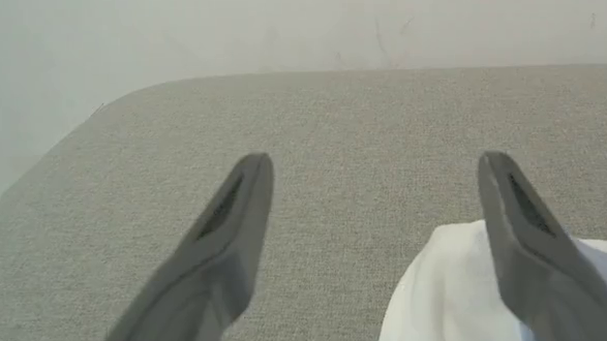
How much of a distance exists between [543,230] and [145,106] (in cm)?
49.5

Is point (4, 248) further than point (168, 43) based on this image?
No

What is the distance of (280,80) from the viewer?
51.9cm

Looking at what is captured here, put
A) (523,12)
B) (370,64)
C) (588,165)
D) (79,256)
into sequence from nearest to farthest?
(588,165)
(79,256)
(523,12)
(370,64)

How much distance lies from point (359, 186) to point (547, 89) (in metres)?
0.196

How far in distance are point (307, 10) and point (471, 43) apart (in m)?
0.216

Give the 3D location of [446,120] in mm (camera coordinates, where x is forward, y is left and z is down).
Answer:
(377, -109, -38)

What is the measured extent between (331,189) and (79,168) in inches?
9.09

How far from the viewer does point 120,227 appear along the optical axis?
0.357 m

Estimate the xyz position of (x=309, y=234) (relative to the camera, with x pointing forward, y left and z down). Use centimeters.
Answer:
(30.1, -0.4, 3.7)

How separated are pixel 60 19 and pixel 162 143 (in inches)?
16.73

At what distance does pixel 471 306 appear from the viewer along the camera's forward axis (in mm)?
229

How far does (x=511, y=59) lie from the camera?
617mm

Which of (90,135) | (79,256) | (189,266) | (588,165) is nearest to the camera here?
(189,266)

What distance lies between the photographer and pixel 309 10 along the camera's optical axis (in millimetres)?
653

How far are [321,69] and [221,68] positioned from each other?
14.5 centimetres

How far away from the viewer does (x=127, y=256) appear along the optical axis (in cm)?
32.9

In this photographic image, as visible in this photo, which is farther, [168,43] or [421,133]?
[168,43]

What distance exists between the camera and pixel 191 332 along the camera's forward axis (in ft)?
0.240

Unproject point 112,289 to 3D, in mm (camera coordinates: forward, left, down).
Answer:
(310, 105, 66)

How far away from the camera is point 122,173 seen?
42.2 cm

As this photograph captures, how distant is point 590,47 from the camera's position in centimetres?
58.0

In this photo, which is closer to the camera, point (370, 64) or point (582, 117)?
point (582, 117)
